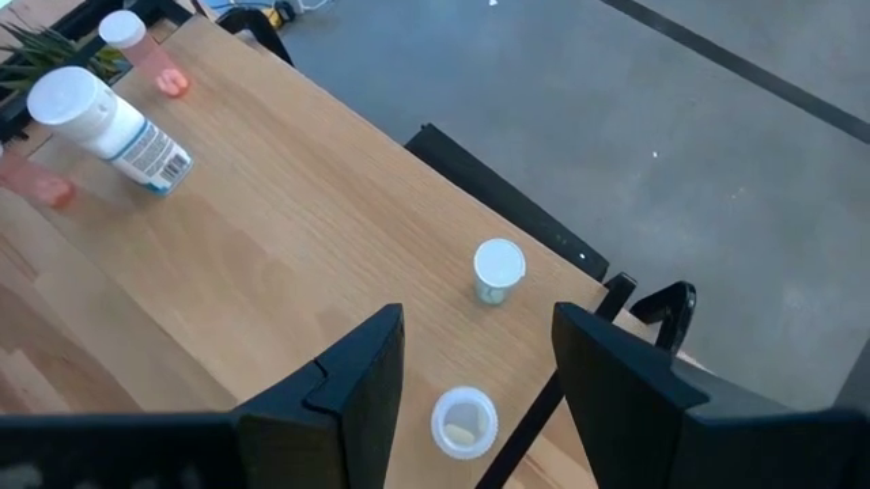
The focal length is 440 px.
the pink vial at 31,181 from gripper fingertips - 35 cm.
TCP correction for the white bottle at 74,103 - 22 cm to the left, 4 cm up.
